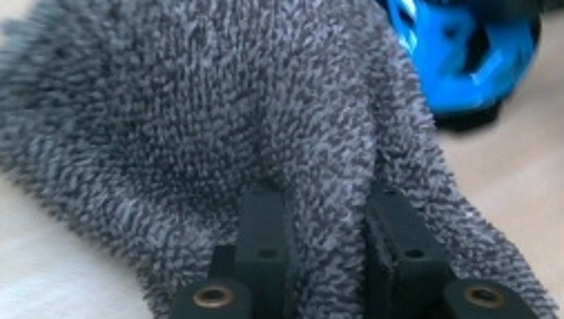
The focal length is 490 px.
[request] Tell which is farther away: the spot at pixel (x=208, y=315) or the spot at pixel (x=491, y=94).
[reply] The spot at pixel (x=491, y=94).
[request] Estimate the distance between the camera and the spot at pixel (x=455, y=291).
[reply] 2.7 inches.
[request] What is the distance between the camera and the spot at pixel (x=219, y=18)?
[reply] 3.7 inches.
[request] distance from camera to the spot at pixel (x=442, y=81)?
[reply] 5.5 inches.
[request] Depth of the spot at pixel (x=366, y=56) from the viewer?
[reply] 4.0 inches.
[request] Say the depth of the spot at pixel (x=139, y=88).
[reply] 3.7 inches.
[request] what is distance between the spot at pixel (x=491, y=94) and the spot at pixel (x=139, y=88)
[reply] 4.0 inches.
